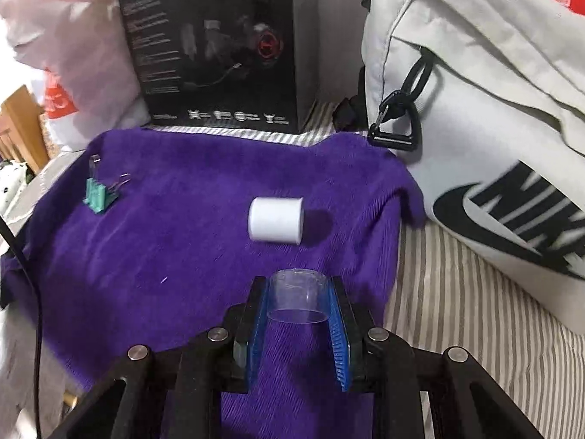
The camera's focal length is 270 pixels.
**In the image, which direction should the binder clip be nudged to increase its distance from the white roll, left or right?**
left

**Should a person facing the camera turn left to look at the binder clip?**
no

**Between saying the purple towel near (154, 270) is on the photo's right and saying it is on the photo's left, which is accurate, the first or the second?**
the second

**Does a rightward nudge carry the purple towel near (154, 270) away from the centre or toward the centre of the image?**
toward the centre

